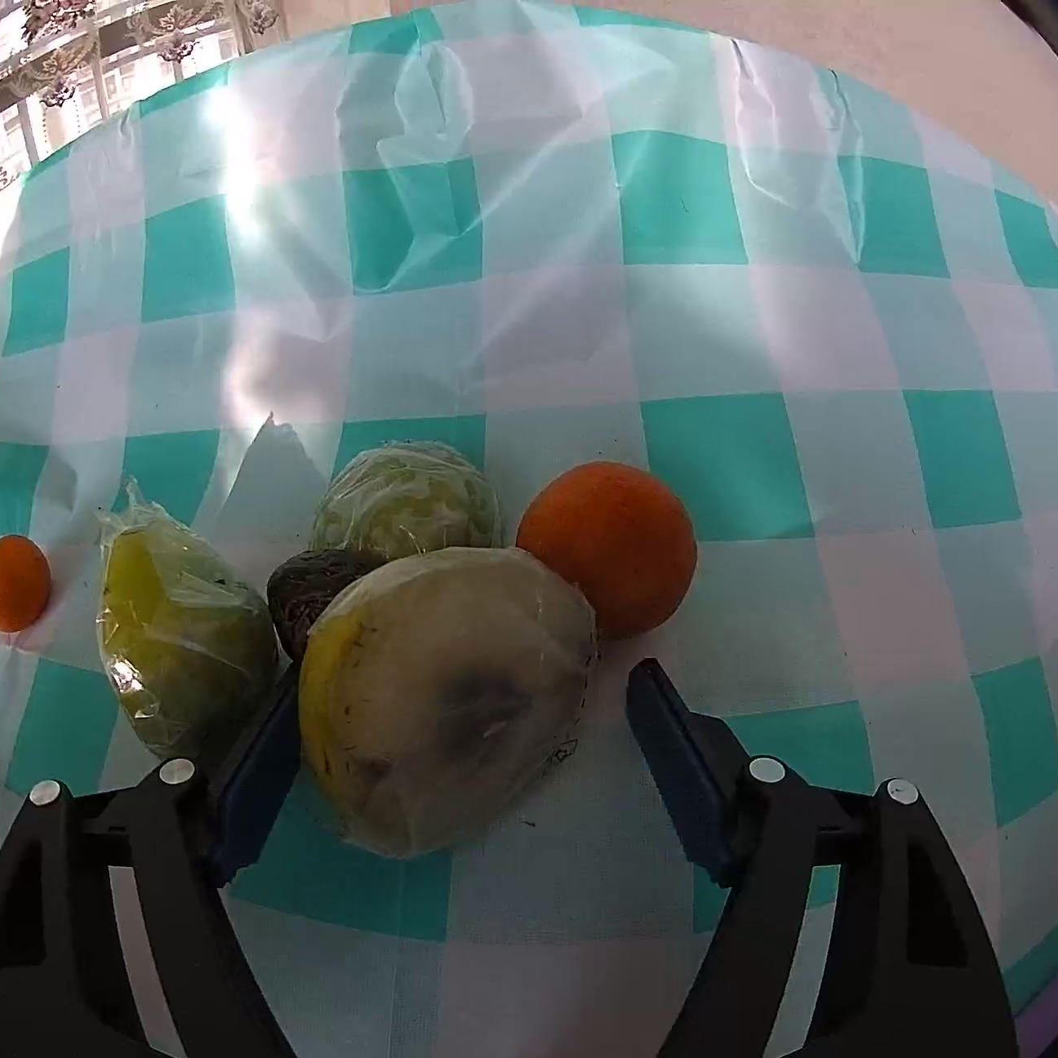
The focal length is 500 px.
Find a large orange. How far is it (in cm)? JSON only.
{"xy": [607, 548], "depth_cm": 10.9}
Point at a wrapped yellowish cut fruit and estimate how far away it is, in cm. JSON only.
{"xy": [448, 707], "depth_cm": 8.3}
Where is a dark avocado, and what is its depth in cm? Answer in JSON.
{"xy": [313, 593], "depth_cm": 11.2}
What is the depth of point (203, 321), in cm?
18.8
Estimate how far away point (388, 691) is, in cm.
8.1
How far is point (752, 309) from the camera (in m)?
0.16
